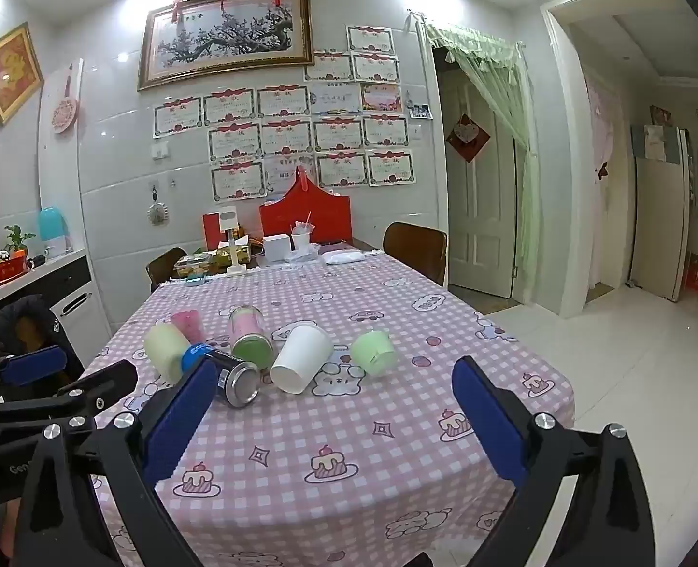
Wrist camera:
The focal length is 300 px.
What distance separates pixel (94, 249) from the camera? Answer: Around 122.7 centimeters.
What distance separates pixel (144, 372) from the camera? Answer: Around 42.9 centimeters.
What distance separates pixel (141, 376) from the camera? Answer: Around 41.3 centimeters.
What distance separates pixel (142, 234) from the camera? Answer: Around 130.2 centimeters.
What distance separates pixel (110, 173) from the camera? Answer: Around 114.7 centimeters.
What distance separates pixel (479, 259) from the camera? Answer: Around 245.9 centimeters.
